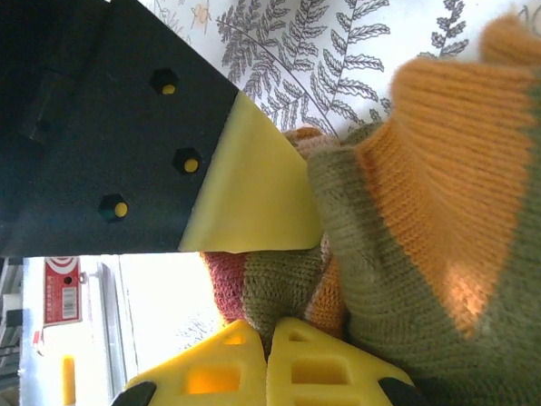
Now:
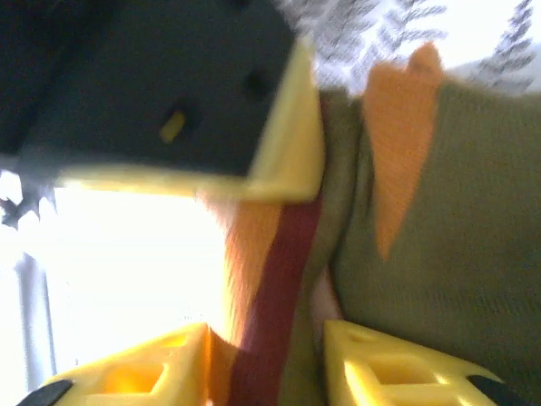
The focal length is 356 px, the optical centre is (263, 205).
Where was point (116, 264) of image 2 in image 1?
[154, 272]
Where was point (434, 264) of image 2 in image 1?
[356, 279]
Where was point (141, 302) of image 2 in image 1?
[170, 306]
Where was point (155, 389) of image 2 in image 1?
on the gripper
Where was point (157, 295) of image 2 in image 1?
[181, 300]
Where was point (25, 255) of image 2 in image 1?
[103, 265]
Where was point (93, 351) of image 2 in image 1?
[143, 348]
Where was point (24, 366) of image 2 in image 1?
[104, 358]
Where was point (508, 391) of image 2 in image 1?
on the gripper
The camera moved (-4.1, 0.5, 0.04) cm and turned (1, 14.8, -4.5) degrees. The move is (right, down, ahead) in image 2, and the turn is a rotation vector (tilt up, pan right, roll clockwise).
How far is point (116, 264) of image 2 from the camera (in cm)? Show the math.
Same point in image 1: (154, 272)
Lens distortion: small
Corrected for the turn = (154, 272) rotated by (-1, -14.8, 4.5) degrees = (35, 274)
Parallax in x = 35 - 116 = -81 px
Pixels from centre = 35 - 263 = -228 px
Depth = (focal length · move right - pixels from centre · move ahead) / parallax = (356 · (-4.1) - (-228) · 0.04) / (-81) = (-1459.6 - (-9.12)) / (-81) = -1450.48 / (-81) = 17.9 cm
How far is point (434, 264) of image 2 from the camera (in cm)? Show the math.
Same point in image 1: (356, 279)
Lens distortion: small
Corrected for the turn = (356, 279) rotated by (-1, -14.8, 4.5) degrees = (256, 286)
Parallax in x = 256 - 434 = -178 px
Pixels from centre = 256 - 263 = -7 px
Depth = (focal length · move right - pixels from centre · move ahead) / parallax = (356 · (-4.1) - (-7) · 0.04) / (-178) = (-1459.6 - (-0.28)) / (-178) = -1459.32 / (-178) = 8.2 cm
